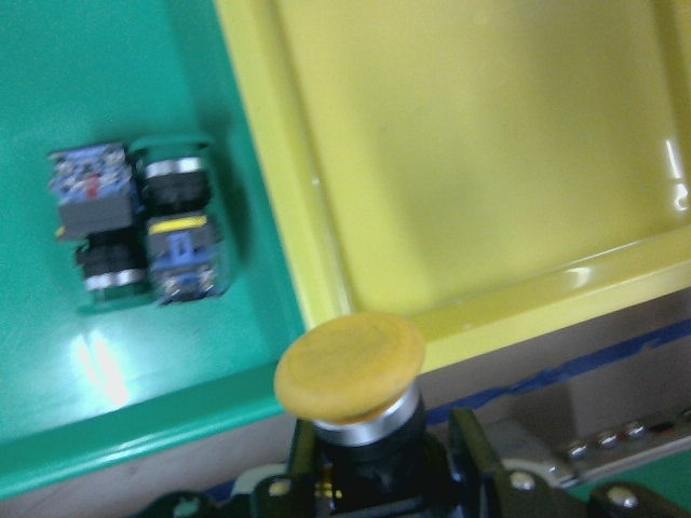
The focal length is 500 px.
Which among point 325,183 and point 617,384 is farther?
point 617,384

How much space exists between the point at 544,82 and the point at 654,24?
7.1cm

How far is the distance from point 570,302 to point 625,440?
69 mm

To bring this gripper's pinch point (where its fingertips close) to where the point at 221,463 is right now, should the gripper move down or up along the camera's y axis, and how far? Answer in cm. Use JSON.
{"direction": "down", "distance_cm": 5.6}

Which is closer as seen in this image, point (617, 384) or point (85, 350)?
point (85, 350)

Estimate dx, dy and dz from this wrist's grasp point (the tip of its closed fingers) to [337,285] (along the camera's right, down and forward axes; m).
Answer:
(-0.017, -0.044, 0.098)

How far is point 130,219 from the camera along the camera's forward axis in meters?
0.23

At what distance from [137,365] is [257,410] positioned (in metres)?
0.07

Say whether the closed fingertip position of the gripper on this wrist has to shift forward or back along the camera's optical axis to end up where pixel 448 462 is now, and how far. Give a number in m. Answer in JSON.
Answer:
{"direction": "back", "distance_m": 0.032}

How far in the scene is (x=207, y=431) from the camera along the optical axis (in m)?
0.25

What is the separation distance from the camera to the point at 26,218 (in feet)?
0.85

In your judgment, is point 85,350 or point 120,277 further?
point 85,350

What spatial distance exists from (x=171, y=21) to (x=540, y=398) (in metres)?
0.29

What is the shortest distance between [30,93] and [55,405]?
0.16m

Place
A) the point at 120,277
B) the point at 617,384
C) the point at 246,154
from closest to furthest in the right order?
the point at 120,277, the point at 246,154, the point at 617,384

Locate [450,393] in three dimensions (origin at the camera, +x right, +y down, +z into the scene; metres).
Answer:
(0.059, 0.077, 0.288)

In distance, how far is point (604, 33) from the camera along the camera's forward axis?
0.898 feet

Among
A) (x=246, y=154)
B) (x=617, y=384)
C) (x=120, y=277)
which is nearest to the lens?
(x=120, y=277)

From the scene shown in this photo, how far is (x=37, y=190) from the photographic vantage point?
0.26 meters

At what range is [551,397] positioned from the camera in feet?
0.96

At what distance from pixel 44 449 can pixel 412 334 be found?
0.22 m

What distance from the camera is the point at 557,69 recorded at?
0.898 feet

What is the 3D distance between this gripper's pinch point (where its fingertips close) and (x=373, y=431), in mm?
42

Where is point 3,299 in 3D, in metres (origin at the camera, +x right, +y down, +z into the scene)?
(-0.179, 0.021, 0.260)

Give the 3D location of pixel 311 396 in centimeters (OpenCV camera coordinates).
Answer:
(-0.9, 3.4, 12.4)

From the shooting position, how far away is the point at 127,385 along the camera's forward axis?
0.27m

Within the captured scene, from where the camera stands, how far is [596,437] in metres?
0.24
